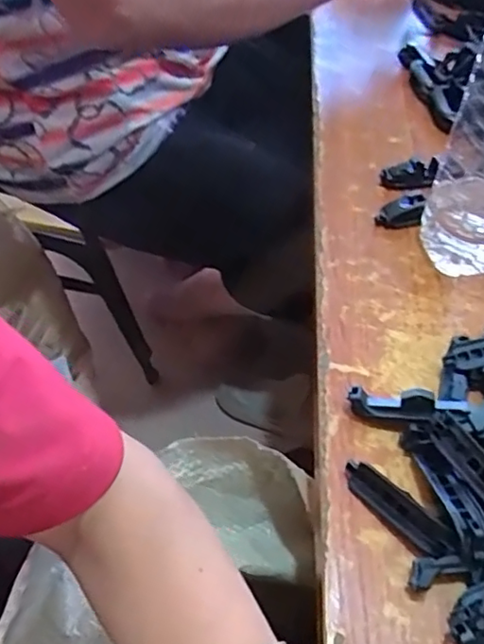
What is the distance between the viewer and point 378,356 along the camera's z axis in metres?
0.381

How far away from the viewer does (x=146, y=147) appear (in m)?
0.681

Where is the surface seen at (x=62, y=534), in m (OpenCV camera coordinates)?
(-0.080, 0.095, 0.263)

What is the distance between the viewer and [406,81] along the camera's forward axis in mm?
585

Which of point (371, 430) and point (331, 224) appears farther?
point (331, 224)

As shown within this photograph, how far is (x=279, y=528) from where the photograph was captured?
17.32 inches

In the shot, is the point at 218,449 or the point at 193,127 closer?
the point at 218,449

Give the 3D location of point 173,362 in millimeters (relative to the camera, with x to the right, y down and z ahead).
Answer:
(-123, 76, 1087)

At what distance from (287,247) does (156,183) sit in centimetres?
16.1

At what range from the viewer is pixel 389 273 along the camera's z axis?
431mm

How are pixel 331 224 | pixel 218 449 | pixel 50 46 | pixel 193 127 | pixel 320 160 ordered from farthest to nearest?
pixel 193 127 → pixel 50 46 → pixel 320 160 → pixel 331 224 → pixel 218 449

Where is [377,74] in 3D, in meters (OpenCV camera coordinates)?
(0.134, -0.240, 0.593)

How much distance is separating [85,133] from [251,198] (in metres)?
0.187

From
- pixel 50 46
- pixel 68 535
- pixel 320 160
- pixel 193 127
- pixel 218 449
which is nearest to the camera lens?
pixel 68 535

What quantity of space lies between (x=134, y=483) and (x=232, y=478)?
16.7 centimetres

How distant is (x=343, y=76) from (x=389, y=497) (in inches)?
17.25

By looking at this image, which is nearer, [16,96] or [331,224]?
[331,224]

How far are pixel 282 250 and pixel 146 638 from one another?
486 millimetres

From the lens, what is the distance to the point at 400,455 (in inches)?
13.19

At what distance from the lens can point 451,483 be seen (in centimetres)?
31.0

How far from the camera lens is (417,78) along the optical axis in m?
0.582

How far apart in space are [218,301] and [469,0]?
1.683ft

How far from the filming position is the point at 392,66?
625mm
